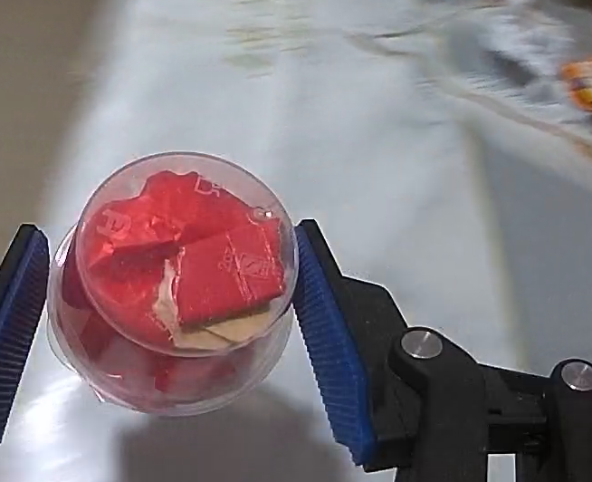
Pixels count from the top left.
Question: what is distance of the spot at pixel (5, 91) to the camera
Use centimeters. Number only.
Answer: 111.8

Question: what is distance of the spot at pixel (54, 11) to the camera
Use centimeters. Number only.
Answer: 133.2

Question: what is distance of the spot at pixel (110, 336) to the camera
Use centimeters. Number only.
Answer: 10.0

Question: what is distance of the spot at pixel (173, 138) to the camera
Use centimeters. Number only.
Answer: 25.1

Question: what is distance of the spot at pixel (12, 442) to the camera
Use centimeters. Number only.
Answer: 15.2

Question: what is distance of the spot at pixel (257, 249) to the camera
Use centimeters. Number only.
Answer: 11.0

